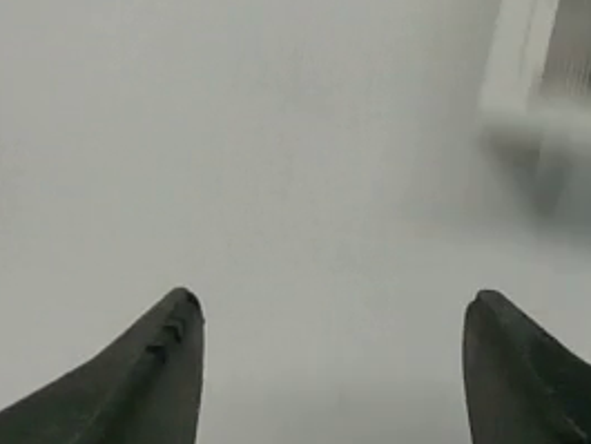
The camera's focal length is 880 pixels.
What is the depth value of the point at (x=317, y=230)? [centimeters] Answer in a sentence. The distance from the camera to the point at (x=317, y=230) is 39.5 cm.
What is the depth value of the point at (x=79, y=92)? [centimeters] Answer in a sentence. The distance from the camera to the point at (x=79, y=92) is 47.2 cm.
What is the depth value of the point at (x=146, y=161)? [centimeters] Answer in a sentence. The distance from the camera to the point at (x=146, y=161) is 44.3 cm.
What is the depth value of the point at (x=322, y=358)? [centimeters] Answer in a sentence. The distance from the camera to the point at (x=322, y=358) is 38.1 cm.
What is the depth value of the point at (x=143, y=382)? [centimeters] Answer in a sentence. The distance from the camera to the point at (x=143, y=382) is 10.3 cm.
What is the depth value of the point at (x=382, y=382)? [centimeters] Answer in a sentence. The distance from the camera to the point at (x=382, y=382) is 36.8 cm.
